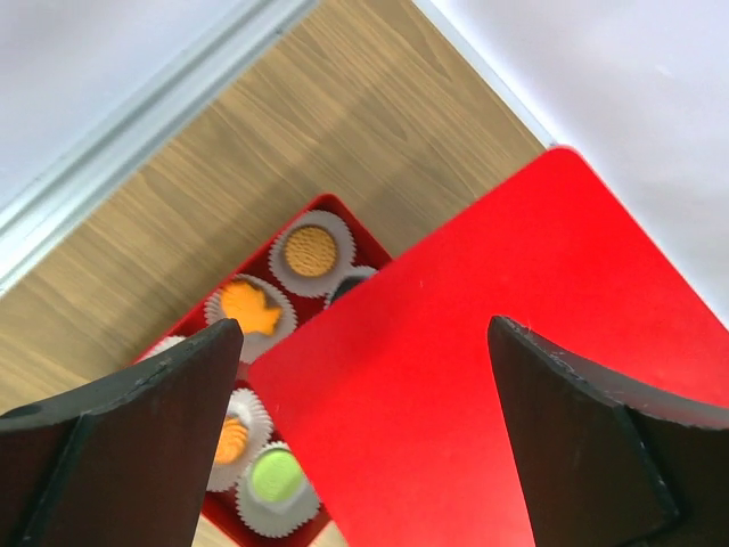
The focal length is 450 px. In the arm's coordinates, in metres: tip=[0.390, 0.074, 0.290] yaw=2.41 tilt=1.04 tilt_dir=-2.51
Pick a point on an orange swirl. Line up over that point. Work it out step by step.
Orange swirl: at (234, 433)
Going straight down, the gripper lands at: (294, 328)
Error right in the picture ≈ -0.030 m
Error up in the picture ≈ -0.090 m
Picture right, in the arm's axes = (cos(yaw), sin(yaw)) = (cos(2.41), sin(2.41)) = (-0.744, 0.668)
Picture up, in the arm's axes = (-sin(yaw), cos(yaw)) = (-0.668, -0.744)
Move = error right × picture right + error up × picture up = -0.030 × (-0.744, 0.668) + (-0.090) × (-0.668, -0.744) = (0.082, 0.047) m
Target = tip + move = (0.390, 0.074) + (0.082, 0.047) = (0.472, 0.121) m
Distance to move = √(0.082² + 0.047²) = 0.095 m
Already lined up (within 0.02 m)? 0.095 ≥ 0.02, so no
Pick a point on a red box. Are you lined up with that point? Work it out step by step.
Red box: at (219, 507)
Going straight down, the gripper lands at: (294, 328)
Error right in the picture ≈ -0.040 m
Error up in the picture ≈ -0.147 m
Picture right, in the arm's axes = (cos(yaw), sin(yaw)) = (cos(2.41), sin(2.41)) = (-0.744, 0.668)
Picture up, in the arm's axes = (-sin(yaw), cos(yaw)) = (-0.668, -0.744)
Move = error right × picture right + error up × picture up = -0.040 × (-0.744, 0.668) + (-0.147) × (-0.668, -0.744) = (0.128, 0.083) m
Target = tip + move = (0.390, 0.074) + (0.128, 0.083) = (0.518, 0.157) m
Distance to move = √(0.128² + 0.083²) = 0.153 m
Lined up (within 0.02 m)? 0.153 ≥ 0.02, so no
